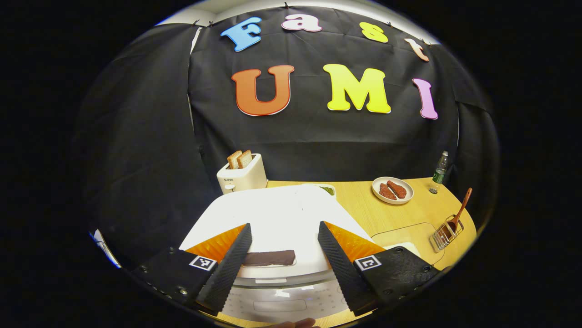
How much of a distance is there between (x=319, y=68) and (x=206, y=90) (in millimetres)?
596

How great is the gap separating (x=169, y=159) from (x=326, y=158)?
2.610 feet

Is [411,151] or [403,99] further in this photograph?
[411,151]

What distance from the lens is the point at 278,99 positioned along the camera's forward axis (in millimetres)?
620

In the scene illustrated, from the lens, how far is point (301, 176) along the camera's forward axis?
0.76 m

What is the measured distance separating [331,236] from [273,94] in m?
0.68

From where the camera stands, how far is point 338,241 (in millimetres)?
108

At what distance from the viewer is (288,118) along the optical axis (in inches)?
25.62

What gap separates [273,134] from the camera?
680mm

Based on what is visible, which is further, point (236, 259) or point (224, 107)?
point (224, 107)

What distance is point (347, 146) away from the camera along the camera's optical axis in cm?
67.8

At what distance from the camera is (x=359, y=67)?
1.680 feet

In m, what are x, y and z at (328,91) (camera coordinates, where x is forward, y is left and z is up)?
(0.591, -0.180, 0.404)

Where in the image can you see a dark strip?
[268,258]

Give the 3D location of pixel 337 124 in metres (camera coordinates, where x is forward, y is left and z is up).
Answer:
(0.647, -0.223, 0.228)

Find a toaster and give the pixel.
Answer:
(240, 175)

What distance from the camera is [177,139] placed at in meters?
0.55

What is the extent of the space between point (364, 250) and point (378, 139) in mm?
725

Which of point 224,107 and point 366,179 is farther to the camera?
point 366,179
